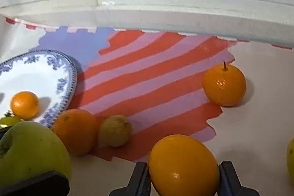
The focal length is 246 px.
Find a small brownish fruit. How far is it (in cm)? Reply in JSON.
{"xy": [115, 130], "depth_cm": 19.5}
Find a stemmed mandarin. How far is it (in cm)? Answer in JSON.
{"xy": [224, 84], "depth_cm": 21.5}
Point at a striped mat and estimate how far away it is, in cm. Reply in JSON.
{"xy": [160, 72], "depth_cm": 27.6}
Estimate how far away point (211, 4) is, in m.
0.288
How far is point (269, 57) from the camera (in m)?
0.270
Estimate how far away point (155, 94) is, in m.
0.250
